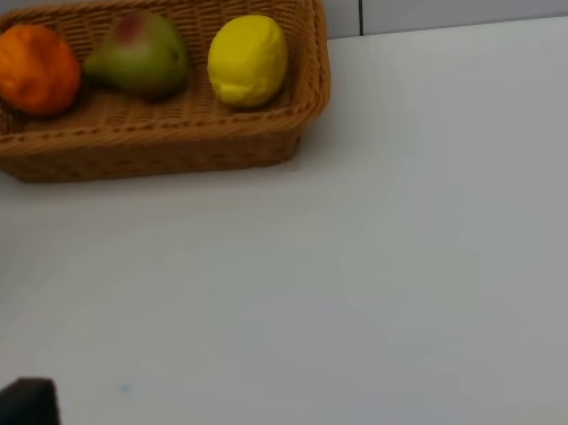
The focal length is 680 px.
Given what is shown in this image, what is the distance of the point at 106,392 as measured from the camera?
42.7 cm

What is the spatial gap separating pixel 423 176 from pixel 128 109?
0.869 feet

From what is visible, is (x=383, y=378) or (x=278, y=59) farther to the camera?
(x=278, y=59)

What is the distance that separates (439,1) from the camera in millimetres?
651

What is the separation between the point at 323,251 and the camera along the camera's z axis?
487 mm

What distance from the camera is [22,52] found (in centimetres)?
55.3

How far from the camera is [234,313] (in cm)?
45.8

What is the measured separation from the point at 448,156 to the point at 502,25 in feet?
0.650

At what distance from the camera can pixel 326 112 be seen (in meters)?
0.599

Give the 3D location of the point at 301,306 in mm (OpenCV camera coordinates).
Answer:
(12, 63, 455)

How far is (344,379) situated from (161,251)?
0.569 feet

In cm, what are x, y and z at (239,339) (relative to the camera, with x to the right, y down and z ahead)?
(-2.9, 8.3, 44.3)

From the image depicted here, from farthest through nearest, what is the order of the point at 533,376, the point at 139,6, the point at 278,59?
the point at 139,6 > the point at 278,59 > the point at 533,376

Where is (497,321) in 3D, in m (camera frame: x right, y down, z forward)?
(0.136, 0.069, 0.428)

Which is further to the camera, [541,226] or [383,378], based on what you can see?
[541,226]

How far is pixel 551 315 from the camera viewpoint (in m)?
0.427

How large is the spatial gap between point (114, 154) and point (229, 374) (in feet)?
0.658

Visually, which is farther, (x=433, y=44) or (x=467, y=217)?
(x=433, y=44)

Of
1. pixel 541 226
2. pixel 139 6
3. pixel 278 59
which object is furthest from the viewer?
pixel 139 6

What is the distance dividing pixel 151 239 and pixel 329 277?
0.141 metres

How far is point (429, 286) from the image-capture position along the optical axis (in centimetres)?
45.4

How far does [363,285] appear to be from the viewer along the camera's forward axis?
461 mm
